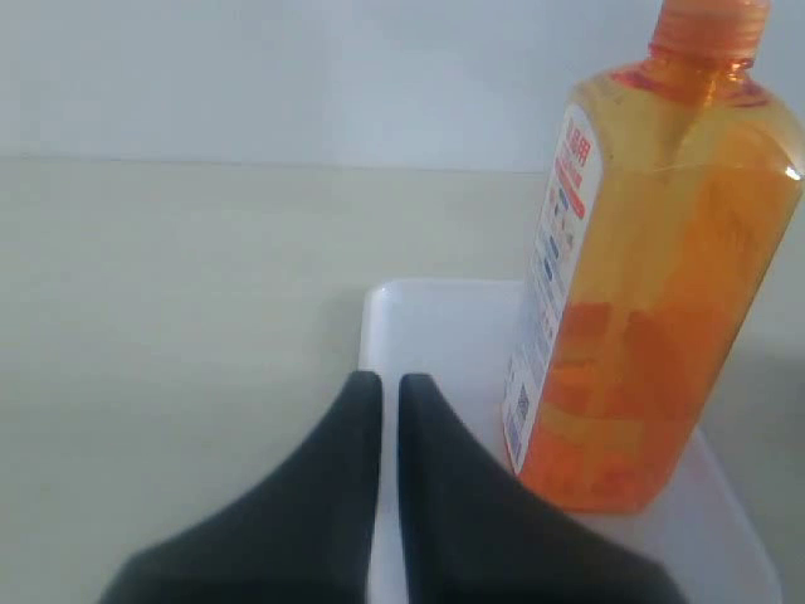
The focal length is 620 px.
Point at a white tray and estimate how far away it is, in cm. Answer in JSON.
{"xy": [428, 327], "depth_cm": 46.3}
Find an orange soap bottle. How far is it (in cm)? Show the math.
Pixel: (642, 316)
Endpoints: (538, 222), (762, 280)
Size in the image = √((762 - 538)² + (280 - 222)²) = 231 px
True size ≈ 9.8 cm
Distance from the camera = focal length × true size / size in the image = 620 × 9.8 / 231 = 26.3 cm
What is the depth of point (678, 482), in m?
0.349
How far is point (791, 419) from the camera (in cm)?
39.3
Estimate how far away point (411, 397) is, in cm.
10.4
